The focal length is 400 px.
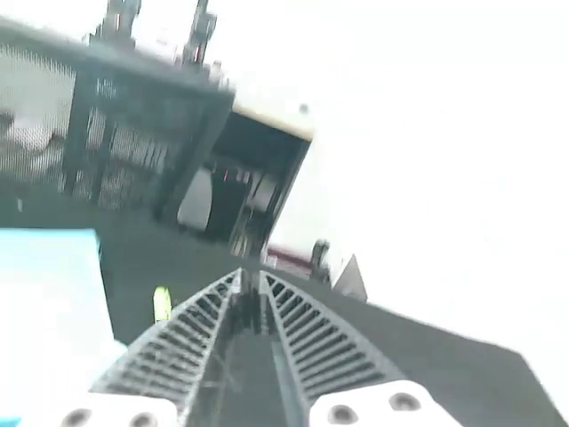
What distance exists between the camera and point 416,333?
506 mm

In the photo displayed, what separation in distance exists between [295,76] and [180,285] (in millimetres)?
889

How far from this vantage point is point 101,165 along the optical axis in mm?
557

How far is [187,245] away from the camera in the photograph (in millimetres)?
515

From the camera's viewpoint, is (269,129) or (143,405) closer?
(143,405)

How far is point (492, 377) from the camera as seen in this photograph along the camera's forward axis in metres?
0.495

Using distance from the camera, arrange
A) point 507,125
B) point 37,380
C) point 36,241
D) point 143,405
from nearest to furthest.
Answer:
point 143,405
point 37,380
point 36,241
point 507,125

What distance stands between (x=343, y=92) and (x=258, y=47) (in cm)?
27.7

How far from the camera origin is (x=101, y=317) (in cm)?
37.5

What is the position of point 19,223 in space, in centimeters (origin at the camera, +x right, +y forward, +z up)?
(-29.4, 45.6, -1.5)

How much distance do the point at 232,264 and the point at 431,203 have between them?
2.790 feet

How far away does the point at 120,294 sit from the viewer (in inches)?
16.12

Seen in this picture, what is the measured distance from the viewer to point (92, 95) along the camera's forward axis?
19.85 inches

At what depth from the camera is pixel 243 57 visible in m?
1.173

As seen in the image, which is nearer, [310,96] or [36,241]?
[36,241]

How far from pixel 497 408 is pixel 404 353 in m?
0.117

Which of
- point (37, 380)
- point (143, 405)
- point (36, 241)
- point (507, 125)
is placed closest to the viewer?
point (143, 405)

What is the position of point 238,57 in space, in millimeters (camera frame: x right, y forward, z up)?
(-118, 1175, 446)

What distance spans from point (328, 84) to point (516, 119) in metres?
0.498

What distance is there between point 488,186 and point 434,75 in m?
0.339

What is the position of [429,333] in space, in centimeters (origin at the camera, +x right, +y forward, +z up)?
(19.2, 51.5, -15.6)

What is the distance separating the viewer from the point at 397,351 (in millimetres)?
465

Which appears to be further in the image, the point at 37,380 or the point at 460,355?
the point at 460,355
